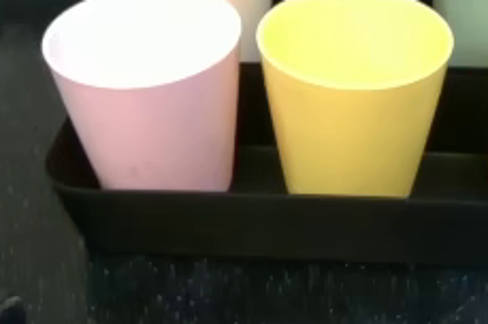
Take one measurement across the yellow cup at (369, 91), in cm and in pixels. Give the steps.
Physical size ≈ 6.4 cm
Opposite edges: (267, 91), (437, 91)
Size in pixels = 437 - 267 = 170 px
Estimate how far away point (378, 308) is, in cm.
27.0
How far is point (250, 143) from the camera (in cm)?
34.1
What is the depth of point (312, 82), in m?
0.24
